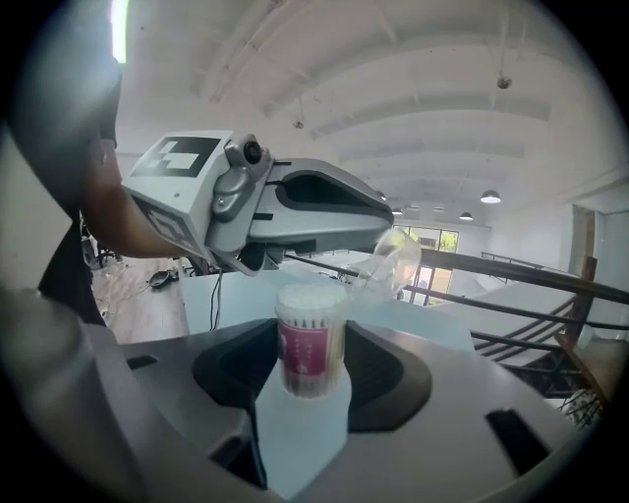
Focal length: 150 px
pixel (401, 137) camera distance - 3.01 m.
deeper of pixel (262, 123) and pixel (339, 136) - Pixel (339, 136).
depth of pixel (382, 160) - 4.23 m.
